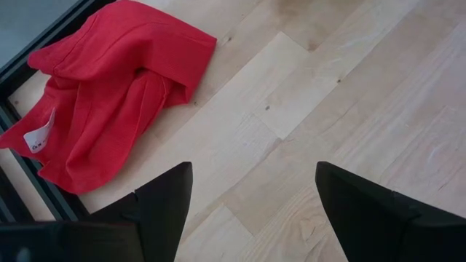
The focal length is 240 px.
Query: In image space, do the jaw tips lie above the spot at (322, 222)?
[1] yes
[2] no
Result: 1
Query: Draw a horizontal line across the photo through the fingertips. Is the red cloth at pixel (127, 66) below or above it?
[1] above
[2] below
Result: 1
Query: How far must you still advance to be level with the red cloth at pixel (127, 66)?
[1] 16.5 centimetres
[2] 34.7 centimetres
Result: 1
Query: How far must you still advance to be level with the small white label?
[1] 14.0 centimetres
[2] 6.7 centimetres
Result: 1
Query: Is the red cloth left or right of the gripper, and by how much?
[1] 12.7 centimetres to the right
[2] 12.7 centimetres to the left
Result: 2
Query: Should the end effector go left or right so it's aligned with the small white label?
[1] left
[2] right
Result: 1
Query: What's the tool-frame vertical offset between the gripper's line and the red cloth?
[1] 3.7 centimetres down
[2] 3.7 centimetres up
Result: 2
